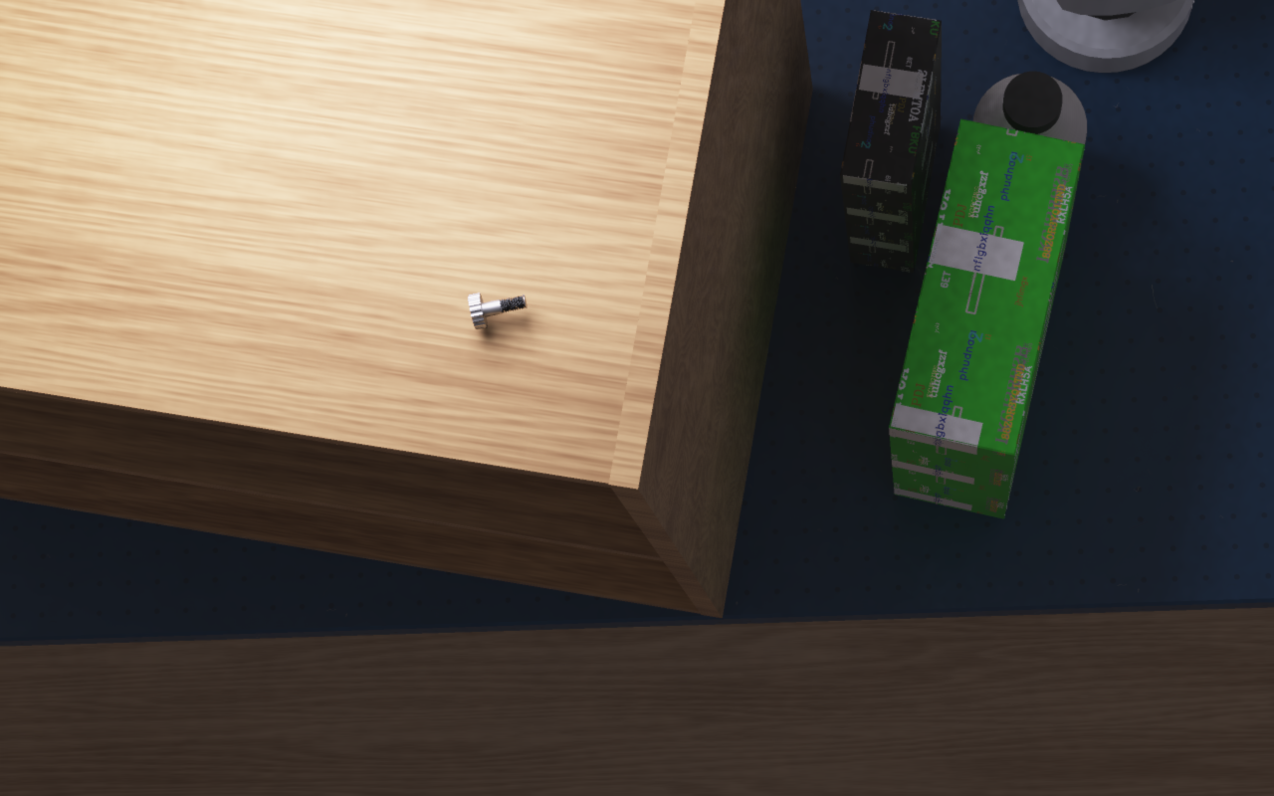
Tell me the width of the box at 982,316 in the real world.
A. 0.1 feet
B. 0.2 feet

B.

Straight-line distance, the bolt at 492,307 to the box at 982,316?
A. 1.1 feet
B. 0.7 feet
C. 0.3 feet
D. 0.4 feet

A.

Please report the distance between the lens and the box at 982,316.
A. 4.5 feet
B. 2.0 feet
C. 9.8 feet

A.

the depth at the bolt?
A. 1.9 feet
B. 0.5 feet
C. 3.7 feet
D. 1.0 feet

C.

